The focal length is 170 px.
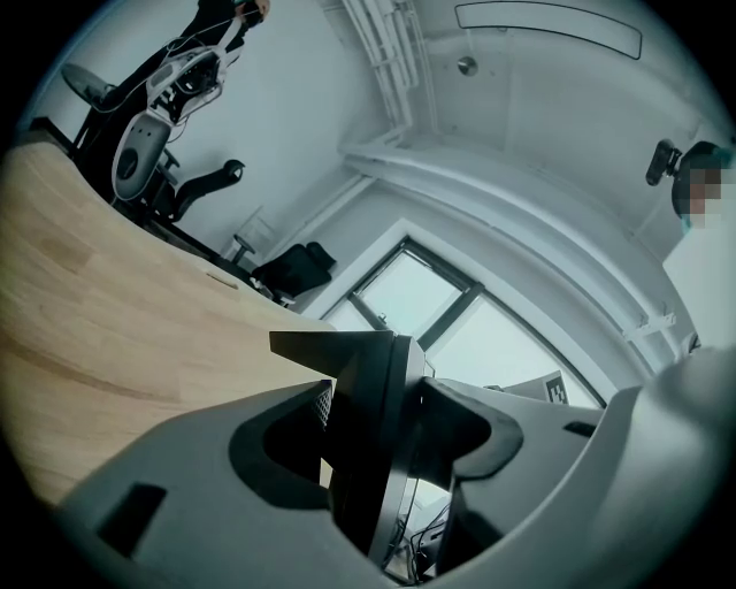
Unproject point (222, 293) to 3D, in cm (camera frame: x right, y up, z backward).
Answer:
(-40.8, 0.0, -38.7)

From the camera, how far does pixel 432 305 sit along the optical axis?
4.886ft

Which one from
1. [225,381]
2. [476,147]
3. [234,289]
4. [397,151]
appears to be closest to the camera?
[225,381]

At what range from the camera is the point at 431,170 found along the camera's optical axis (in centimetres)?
108.0

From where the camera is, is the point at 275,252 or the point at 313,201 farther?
the point at 313,201

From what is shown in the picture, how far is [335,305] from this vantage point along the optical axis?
1.762 m

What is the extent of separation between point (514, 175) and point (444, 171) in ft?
2.976

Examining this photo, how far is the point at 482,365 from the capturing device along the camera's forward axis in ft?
3.888

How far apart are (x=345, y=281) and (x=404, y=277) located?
573 millimetres

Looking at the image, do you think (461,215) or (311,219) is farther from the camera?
(311,219)

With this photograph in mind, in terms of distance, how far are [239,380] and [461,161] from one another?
2280 mm

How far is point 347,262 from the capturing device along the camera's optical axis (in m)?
1.585

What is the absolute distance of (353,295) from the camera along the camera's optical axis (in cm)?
175.5

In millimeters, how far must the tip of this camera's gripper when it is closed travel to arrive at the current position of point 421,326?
1423

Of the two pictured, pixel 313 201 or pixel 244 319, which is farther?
pixel 313 201

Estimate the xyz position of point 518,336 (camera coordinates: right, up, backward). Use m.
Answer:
(1.167, -0.342, -1.143)

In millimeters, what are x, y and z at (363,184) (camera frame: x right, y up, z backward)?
(-97, 1200, -1721)

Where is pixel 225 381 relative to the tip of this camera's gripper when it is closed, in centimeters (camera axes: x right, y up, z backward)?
(-26.0, -9.7, -11.8)

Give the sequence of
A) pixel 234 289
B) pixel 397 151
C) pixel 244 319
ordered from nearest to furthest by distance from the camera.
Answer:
1. pixel 244 319
2. pixel 234 289
3. pixel 397 151

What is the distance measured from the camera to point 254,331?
39.9cm

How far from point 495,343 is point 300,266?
5.759ft

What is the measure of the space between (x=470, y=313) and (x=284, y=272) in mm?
1616

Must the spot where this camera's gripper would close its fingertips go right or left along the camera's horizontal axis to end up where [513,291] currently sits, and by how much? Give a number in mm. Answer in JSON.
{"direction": "right", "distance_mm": 985}

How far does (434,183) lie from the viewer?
3.937 feet

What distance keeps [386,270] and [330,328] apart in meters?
1.028

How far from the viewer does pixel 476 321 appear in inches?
51.81

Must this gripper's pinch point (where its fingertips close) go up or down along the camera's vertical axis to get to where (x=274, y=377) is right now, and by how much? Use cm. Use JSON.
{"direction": "down", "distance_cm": 13.4}
